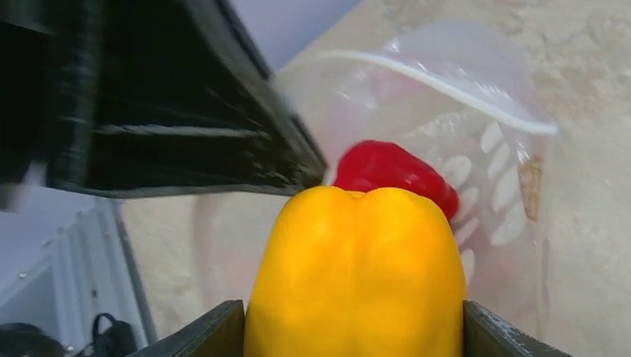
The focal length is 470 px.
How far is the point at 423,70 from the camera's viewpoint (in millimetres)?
447

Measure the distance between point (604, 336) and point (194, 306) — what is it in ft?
1.085

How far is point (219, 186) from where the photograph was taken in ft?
0.523

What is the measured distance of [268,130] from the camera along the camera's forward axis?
5.99 inches

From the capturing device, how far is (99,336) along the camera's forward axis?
0.448m

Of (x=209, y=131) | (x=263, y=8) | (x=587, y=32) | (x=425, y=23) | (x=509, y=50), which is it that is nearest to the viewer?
(x=209, y=131)

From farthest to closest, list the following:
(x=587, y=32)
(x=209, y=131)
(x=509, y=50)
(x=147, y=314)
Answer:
1. (x=147, y=314)
2. (x=509, y=50)
3. (x=587, y=32)
4. (x=209, y=131)

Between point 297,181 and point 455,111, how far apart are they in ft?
0.897

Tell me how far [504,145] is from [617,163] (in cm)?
8.1

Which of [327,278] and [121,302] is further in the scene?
[121,302]

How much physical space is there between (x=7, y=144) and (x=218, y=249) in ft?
1.145

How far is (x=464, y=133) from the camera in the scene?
38.4cm

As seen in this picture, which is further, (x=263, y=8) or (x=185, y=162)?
(x=263, y=8)

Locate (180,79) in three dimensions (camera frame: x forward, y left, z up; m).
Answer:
(0.134, 0.037, 0.027)

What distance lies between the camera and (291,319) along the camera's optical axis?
0.132 metres

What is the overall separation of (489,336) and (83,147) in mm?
114

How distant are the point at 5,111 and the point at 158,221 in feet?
1.410

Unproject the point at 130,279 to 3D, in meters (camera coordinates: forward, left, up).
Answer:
(0.494, 0.188, -0.104)

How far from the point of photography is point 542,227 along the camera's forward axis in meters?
0.311

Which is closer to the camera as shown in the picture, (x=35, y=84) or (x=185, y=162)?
(x=35, y=84)

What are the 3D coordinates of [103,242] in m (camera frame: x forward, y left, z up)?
(0.551, 0.238, -0.073)

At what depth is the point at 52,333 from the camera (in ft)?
1.659

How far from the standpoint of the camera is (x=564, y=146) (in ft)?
1.101
